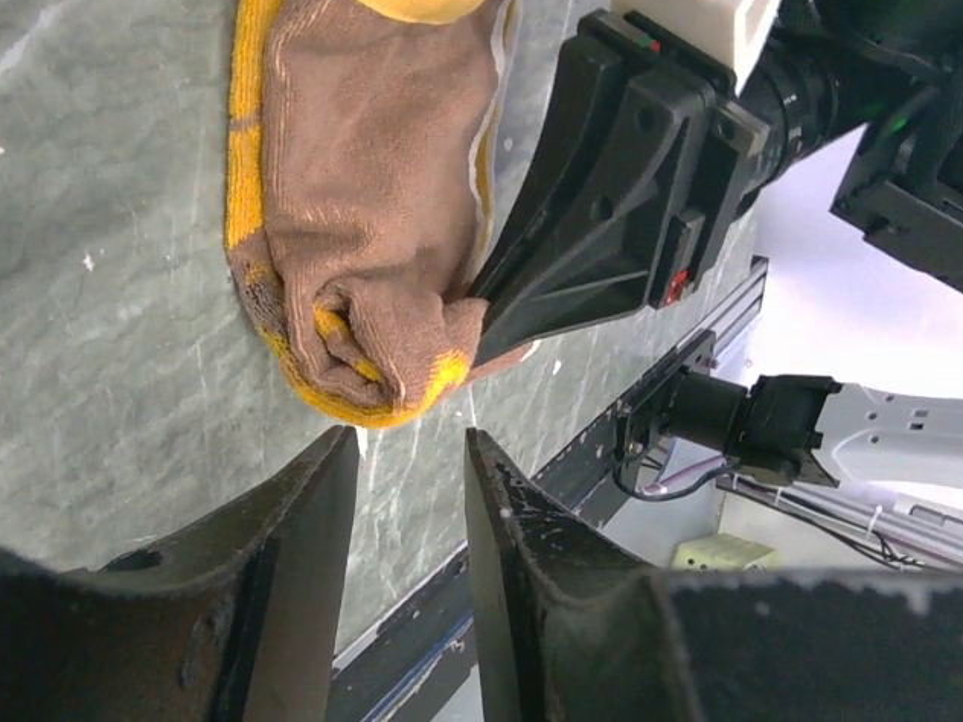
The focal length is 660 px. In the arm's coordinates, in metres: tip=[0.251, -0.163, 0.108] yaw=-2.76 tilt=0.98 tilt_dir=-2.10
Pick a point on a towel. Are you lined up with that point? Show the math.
Towel: pixel (367, 67)
Going straight down, the gripper lands at: (170, 338)
Error right in the image ≈ 0.073 m
Error up in the image ≈ 0.084 m
Image right, in the arm's axes = (cos(yaw), sin(yaw)) = (cos(-2.76), sin(-2.76)) = (-0.928, -0.372)
Image up, in the arm's axes = (-sin(yaw), cos(yaw)) = (0.372, -0.928)
Move = error right × image right + error up × image up = 0.073 × (-0.928, -0.372) + 0.084 × (0.372, -0.928) = (-0.036, -0.105) m
Goal = tip + move = (0.251, -0.163) + (-0.036, -0.105) = (0.215, -0.268) m
Length of the move = √((-0.036)² + (-0.105)²) = 0.111 m
Lined up (within 0.02 m)? 0.111 ≥ 0.02, so no
